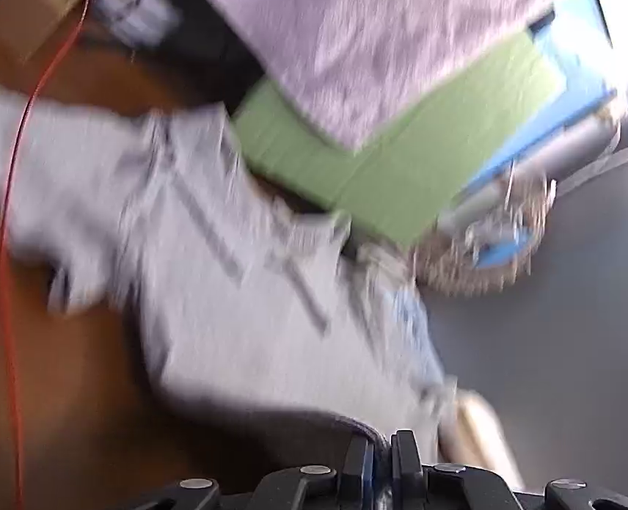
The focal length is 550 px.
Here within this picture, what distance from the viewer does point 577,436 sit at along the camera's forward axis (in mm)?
594

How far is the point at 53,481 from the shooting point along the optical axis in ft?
0.558

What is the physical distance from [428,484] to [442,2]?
500 mm

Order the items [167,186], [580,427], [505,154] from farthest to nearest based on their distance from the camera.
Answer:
1. [505,154]
2. [580,427]
3. [167,186]

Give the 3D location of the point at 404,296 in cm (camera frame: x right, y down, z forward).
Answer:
(11.7, 5.4, 69.8)

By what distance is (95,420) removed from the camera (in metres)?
0.208

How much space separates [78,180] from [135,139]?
0.289 ft

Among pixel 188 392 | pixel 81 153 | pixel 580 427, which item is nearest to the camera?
pixel 188 392

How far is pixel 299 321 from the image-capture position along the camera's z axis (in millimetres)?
428

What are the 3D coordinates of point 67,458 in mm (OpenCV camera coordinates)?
(-96, 73, 183)

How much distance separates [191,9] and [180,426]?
1.377 feet

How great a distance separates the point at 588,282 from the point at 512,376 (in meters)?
0.170

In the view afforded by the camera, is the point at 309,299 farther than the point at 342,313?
No

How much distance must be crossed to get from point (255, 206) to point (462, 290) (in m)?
0.391

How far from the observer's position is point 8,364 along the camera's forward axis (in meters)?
0.185

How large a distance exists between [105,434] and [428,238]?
658mm

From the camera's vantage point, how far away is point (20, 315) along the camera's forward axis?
0.205m

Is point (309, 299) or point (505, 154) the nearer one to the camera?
point (309, 299)

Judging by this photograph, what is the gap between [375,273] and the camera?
0.630 m

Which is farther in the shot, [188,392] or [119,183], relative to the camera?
[119,183]

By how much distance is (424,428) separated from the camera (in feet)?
1.684

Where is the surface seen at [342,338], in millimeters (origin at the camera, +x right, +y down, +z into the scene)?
(26, 75, 487)

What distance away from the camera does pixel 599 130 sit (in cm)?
76.6
